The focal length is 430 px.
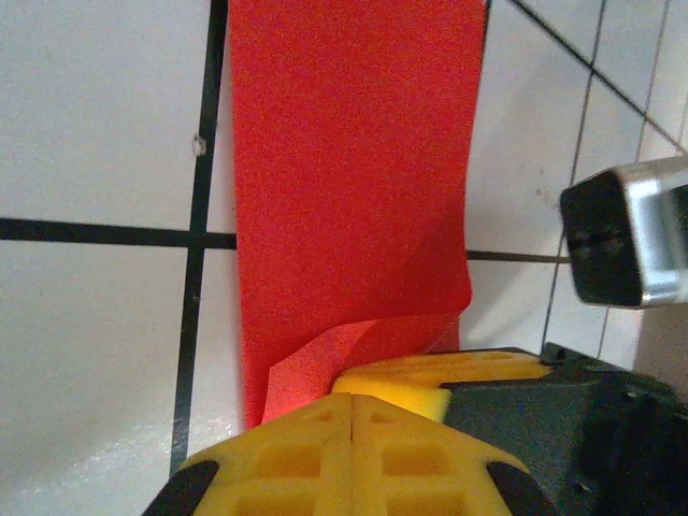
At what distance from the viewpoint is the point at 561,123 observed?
0.206m

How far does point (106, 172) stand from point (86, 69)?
19 mm

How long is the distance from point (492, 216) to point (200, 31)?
0.132 meters

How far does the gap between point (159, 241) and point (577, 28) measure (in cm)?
21.6

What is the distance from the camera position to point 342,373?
13.2 cm

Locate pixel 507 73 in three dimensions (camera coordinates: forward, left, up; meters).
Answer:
(0.169, -0.066, 0.075)

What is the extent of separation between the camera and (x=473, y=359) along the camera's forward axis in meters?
0.137

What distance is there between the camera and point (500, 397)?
103 millimetres

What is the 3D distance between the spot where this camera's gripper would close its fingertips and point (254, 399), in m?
0.031

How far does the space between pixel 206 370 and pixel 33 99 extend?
0.066m

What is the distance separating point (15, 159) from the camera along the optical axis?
73 millimetres

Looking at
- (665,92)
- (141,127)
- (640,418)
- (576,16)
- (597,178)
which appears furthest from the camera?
(665,92)

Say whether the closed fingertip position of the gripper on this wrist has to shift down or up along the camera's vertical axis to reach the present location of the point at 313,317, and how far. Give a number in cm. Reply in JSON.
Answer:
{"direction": "up", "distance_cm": 1.8}

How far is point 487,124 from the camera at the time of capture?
0.541 feet

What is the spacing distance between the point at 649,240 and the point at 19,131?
0.149m

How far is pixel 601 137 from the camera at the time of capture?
0.789ft

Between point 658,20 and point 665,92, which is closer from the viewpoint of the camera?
point 658,20

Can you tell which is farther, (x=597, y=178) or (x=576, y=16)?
(x=576, y=16)

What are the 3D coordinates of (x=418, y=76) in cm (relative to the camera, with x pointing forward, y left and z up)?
(13.4, -2.4, 5.8)

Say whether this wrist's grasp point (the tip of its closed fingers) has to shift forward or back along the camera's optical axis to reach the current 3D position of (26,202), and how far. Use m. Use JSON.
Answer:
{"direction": "back", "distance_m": 0.018}

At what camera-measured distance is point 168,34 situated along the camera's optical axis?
8.6 centimetres

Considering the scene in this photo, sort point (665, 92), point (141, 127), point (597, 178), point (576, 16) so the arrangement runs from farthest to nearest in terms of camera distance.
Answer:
1. point (665, 92)
2. point (576, 16)
3. point (597, 178)
4. point (141, 127)

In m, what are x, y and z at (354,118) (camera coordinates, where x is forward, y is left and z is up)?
(0.120, -0.003, 0.040)

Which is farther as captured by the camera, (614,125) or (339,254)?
(614,125)

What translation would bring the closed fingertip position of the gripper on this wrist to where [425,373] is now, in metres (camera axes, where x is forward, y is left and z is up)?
(0.029, -0.023, 0.002)

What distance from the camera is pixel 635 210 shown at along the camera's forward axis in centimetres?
11.9
